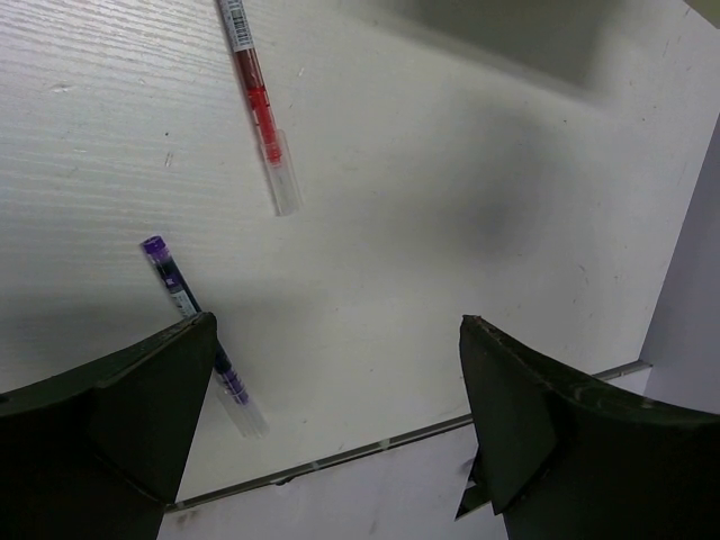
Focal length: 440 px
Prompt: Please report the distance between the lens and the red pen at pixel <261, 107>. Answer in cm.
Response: 22

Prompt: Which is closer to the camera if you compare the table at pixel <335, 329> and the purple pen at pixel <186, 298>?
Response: purple pen

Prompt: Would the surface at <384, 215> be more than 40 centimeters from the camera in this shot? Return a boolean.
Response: false

